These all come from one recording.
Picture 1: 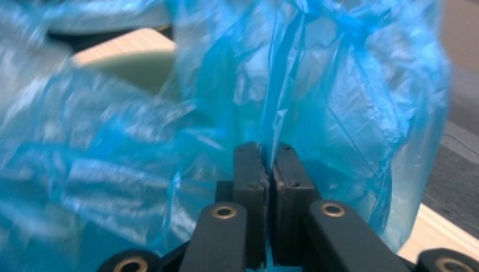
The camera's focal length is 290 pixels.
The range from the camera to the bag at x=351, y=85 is 9.2 cm.
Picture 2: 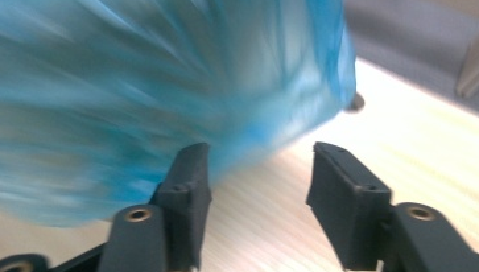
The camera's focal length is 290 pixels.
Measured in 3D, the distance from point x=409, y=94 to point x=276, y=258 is 27.6 cm.
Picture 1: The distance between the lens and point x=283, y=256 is 6.5 cm.
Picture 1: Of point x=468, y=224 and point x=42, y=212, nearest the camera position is point x=42, y=212.
